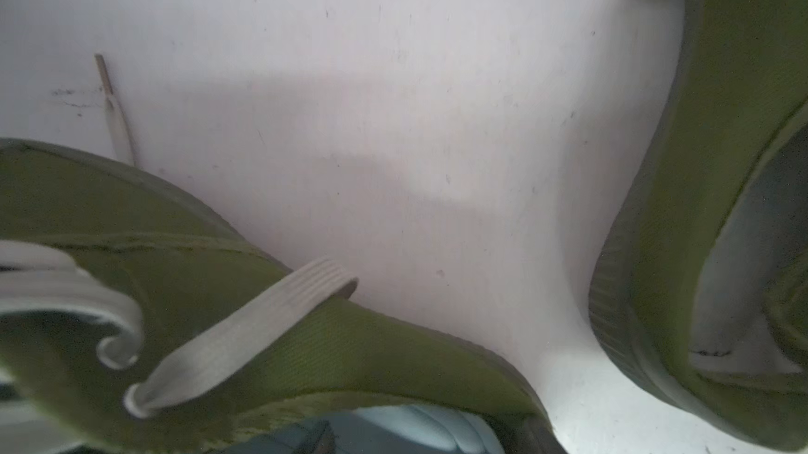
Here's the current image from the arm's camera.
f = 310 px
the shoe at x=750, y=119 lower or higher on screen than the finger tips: higher
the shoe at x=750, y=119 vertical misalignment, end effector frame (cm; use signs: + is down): -8
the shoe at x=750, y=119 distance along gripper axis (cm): 3
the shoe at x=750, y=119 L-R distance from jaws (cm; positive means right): 9
